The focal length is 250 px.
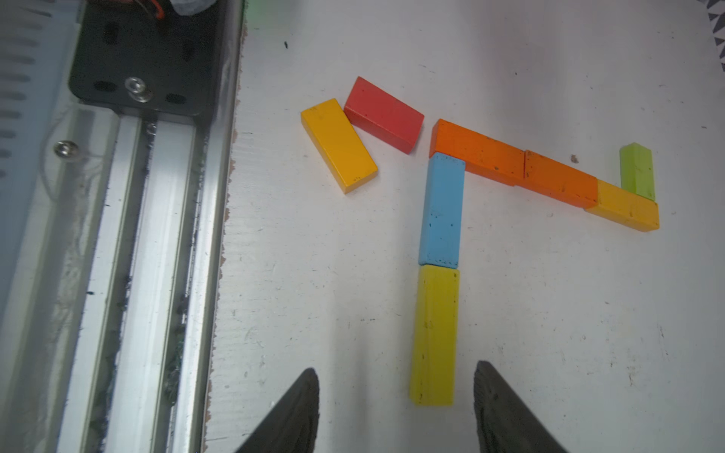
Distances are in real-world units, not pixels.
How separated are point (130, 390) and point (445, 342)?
190 mm

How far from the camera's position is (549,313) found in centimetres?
23.2

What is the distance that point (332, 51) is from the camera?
0.711 feet

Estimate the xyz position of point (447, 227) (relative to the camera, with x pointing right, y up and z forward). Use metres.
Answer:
(0.056, 0.005, 0.203)

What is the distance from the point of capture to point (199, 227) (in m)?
0.16

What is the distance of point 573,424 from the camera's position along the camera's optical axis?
0.22 m

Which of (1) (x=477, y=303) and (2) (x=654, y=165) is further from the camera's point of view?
(2) (x=654, y=165)

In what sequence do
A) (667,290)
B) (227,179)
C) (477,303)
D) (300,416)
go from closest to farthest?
1. (300,416)
2. (227,179)
3. (477,303)
4. (667,290)

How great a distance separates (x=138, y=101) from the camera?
157mm

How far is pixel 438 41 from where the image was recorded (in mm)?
254

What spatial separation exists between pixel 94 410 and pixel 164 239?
0.290 feet

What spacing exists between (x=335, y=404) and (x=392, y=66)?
25.9cm

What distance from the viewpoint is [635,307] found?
0.875 feet

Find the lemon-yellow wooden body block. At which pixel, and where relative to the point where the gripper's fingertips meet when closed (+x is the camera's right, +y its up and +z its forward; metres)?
(435, 333), offset (0.037, -0.015, 0.087)

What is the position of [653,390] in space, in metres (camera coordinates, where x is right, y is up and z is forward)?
(0.276, -0.146, 0.252)

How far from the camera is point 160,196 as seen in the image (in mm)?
160

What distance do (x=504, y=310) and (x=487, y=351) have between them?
36 millimetres
